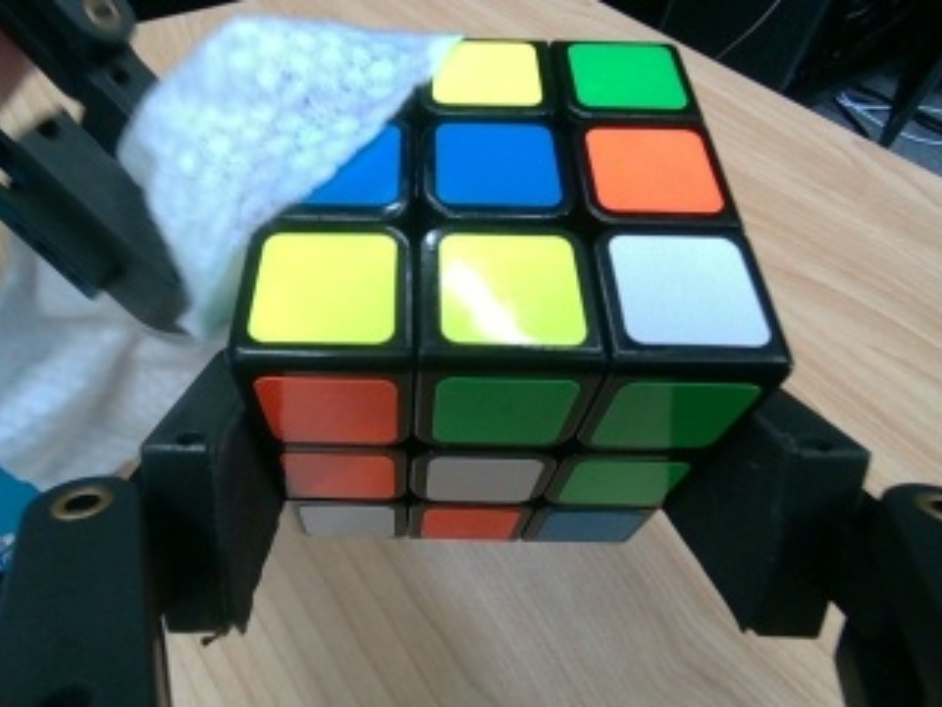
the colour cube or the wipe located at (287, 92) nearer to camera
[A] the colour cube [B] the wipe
A
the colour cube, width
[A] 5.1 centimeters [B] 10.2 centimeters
A
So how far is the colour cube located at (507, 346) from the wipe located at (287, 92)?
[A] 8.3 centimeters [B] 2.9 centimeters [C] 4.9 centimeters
C
